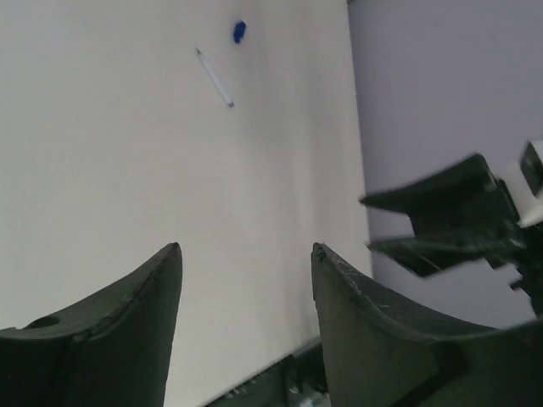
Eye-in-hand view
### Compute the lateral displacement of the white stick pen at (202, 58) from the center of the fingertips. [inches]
left 2.5 in

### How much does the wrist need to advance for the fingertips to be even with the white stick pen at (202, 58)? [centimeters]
38.7 cm

